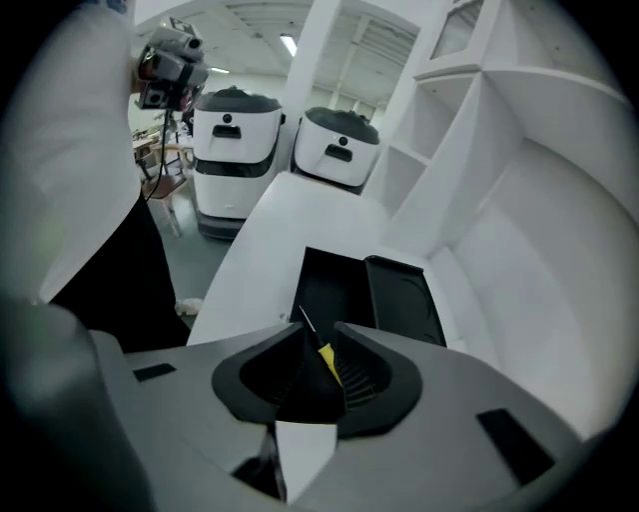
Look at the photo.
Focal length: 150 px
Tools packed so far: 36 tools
In the actual world, the point at (286, 116) is how far from the black box located at (339, 291) (centimetres)? 148.7 cm
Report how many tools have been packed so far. 36 tools
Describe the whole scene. A gripper is over a white surface, with a screwdriver and an open black case in front of it. Two white and dark machines stand in the background, and white shelving is on the right. A person in a white top and dark trousers stands on the left.
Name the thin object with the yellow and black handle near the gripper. It looks like a screwdriver.
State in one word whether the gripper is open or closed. Open
